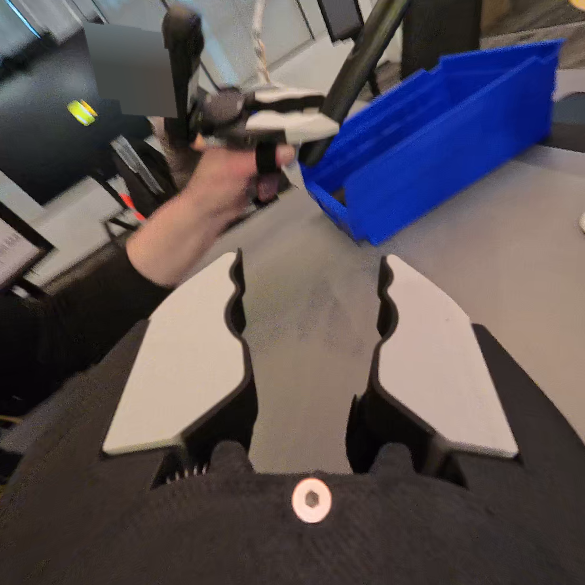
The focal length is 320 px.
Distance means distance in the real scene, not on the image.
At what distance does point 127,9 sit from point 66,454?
546.0cm

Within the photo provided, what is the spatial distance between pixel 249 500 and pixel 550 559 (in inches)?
1.70

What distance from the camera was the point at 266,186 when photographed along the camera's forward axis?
0.380 meters

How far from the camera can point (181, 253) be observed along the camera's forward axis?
1.313 ft

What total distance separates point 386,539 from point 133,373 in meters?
0.061

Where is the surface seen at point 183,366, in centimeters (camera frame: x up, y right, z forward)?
(-1.7, -2.6, 7.9)

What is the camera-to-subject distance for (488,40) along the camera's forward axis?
312.0 cm

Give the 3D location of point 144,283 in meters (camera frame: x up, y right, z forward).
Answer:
(0.013, -0.185, 0.413)

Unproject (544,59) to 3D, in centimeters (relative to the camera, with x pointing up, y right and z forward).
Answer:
(26.0, 27.9, 32.4)

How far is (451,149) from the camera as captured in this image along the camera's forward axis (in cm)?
34.6

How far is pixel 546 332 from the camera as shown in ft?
0.736

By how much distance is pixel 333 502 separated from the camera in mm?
51

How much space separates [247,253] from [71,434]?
0.528m

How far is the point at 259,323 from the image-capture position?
41.7 cm

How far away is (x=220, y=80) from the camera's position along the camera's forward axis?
14.471 ft

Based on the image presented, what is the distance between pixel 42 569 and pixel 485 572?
0.061 meters

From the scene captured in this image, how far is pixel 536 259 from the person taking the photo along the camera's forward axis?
26.8 cm
